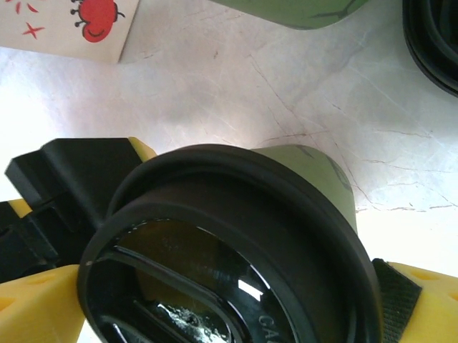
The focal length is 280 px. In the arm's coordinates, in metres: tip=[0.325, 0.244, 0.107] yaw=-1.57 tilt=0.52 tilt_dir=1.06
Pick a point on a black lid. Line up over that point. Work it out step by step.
Black lid: at (236, 244)
Going straight down, the gripper lands at: (230, 278)
Error right in the image ≈ 0.015 m
Error up in the image ≈ 0.027 m
Image right, in the arm's axes = (cos(yaw), sin(yaw)) = (cos(-1.57), sin(-1.57)) = (0.001, -1.000)
Image up, in the arm's axes = (-sin(yaw), cos(yaw)) = (1.000, 0.001)
Move = error right · image right + error up · image up = 0.015 · (0.001, -1.000) + 0.027 · (1.000, 0.001) = (0.027, -0.015) m
New position = tip + move = (0.325, 0.244) + (0.027, -0.015) = (0.352, 0.229) m
Length of the move = √(0.027² + (-0.015)²) = 0.031 m
Lined up already (within 0.02 m)? 0.031 ≥ 0.02, so no
